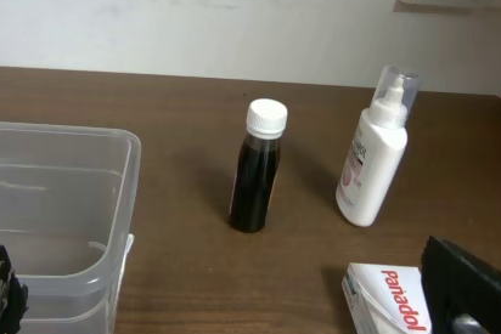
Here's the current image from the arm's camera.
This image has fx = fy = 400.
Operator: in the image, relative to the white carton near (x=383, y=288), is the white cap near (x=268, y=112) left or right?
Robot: Left
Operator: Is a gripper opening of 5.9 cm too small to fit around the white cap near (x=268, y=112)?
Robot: No
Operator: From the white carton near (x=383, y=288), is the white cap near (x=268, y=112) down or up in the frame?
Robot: Up
